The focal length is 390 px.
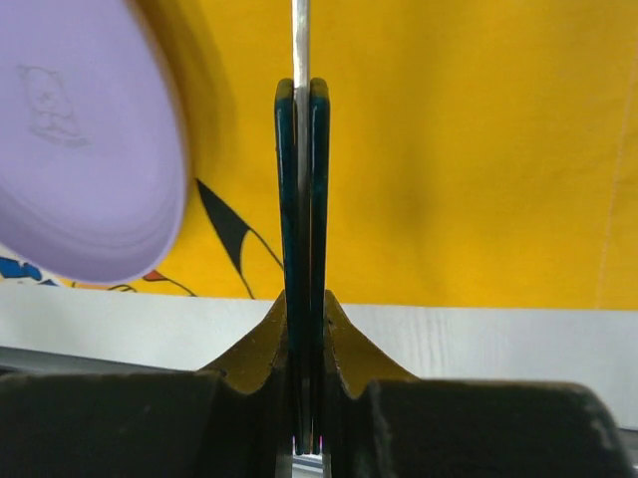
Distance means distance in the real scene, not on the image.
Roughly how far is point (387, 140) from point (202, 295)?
0.506 feet

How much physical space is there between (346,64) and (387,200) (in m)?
0.058

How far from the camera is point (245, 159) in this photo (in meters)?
0.181

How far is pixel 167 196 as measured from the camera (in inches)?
7.74

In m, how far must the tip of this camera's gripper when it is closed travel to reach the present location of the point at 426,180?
0.067

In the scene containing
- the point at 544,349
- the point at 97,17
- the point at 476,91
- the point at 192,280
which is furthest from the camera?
the point at 192,280

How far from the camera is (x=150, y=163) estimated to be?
0.647 ft

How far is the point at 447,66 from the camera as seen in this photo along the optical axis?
0.443 ft

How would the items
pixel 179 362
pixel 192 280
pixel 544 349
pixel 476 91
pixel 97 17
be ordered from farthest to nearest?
pixel 179 362 > pixel 192 280 > pixel 544 349 > pixel 97 17 > pixel 476 91

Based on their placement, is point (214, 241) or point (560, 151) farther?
point (214, 241)

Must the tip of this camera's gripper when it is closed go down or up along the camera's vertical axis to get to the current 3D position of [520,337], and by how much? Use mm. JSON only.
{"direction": "down", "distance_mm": 26}

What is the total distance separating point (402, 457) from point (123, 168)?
216 millimetres

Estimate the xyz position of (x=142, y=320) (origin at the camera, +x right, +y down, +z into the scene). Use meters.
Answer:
(-0.131, 0.058, 0.289)

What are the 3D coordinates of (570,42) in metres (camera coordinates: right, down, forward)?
(0.079, -0.063, 0.121)

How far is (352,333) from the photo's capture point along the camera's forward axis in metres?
0.100

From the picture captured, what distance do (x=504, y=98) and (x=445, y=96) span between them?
20mm

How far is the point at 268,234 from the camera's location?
0.662 ft

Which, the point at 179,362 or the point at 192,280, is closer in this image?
the point at 192,280

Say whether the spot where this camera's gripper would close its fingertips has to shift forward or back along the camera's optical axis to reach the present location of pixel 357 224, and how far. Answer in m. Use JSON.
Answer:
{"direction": "forward", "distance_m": 0.032}

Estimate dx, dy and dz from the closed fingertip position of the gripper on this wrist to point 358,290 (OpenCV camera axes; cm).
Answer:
(2.4, 0.5, 5.4)

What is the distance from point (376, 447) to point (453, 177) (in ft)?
0.460

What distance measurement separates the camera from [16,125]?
0.707 ft

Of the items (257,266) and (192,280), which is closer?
(257,266)

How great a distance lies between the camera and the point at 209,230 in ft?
0.699

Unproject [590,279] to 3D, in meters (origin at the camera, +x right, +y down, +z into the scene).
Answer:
(0.112, 0.015, 0.160)

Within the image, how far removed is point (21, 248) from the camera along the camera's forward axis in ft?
0.796

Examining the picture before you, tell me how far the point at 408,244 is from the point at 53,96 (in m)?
0.192
